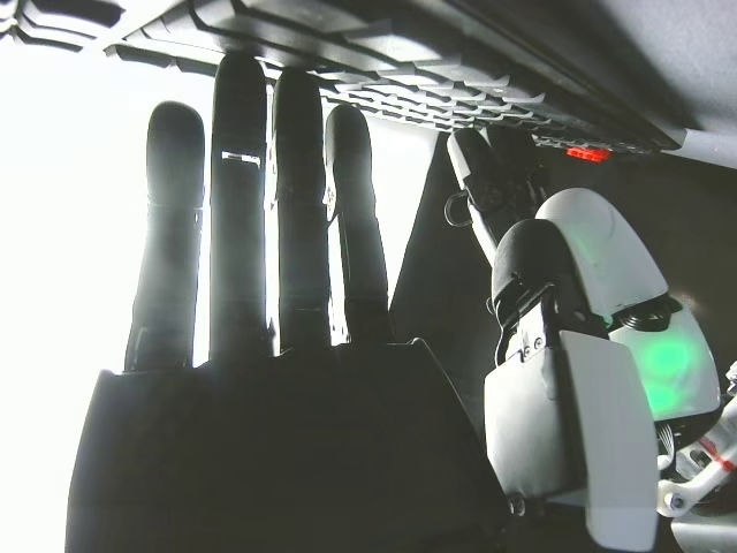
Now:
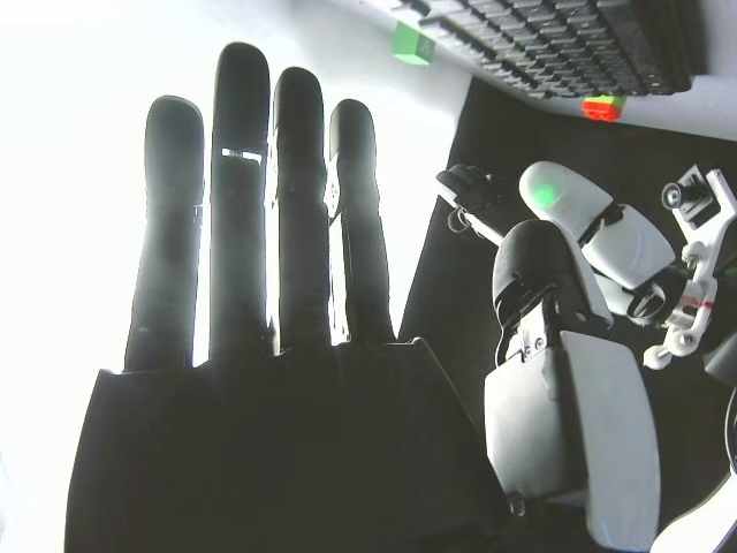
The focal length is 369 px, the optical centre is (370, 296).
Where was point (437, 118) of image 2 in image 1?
[406, 151]
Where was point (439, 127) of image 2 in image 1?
[409, 160]
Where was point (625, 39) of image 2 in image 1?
[565, 120]
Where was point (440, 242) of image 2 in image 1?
[416, 281]
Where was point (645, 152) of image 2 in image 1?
[651, 180]
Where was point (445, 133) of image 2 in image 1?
[417, 166]
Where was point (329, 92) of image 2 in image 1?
hidden
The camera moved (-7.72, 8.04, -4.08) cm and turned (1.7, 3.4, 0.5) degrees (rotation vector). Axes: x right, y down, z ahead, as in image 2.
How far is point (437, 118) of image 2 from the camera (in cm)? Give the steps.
In image 1: (406, 151)
Lens distortion: small
Corrected for the turn = (406, 151) rotated by (-1.7, -3.4, -0.5) degrees = (383, 164)
Parallax in x = 383 − 437 = -54 px
Pixels from centre = 383 − 370 = 13 px
Depth = (focal length × move right − pixels from centre × move ahead) ÷ parallax = (369 × (-7.72) − 13 × (-4.08)) ÷ (-54) = (-2848.68 − (-53.04)) ÷ (-54) = -2795.64 ÷ (-54) = 51.8 cm
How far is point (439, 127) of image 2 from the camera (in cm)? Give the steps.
In image 1: (409, 160)
Lens distortion: small
Corrected for the turn = (409, 160) rotated by (-1.7, -3.4, -0.5) degrees = (386, 173)
Parallax in x = 386 − 439 = -53 px
Pixels from centre = 386 − 370 = 16 px
Depth = (focal length × move right − pixels from centre × move ahead) ÷ parallax = (369 × (-7.72) − 16 × (-4.08)) ÷ (-53) = (-2848.68 − (-65.28)) ÷ (-53) = -2783.4 ÷ (-53) = 52.5 cm
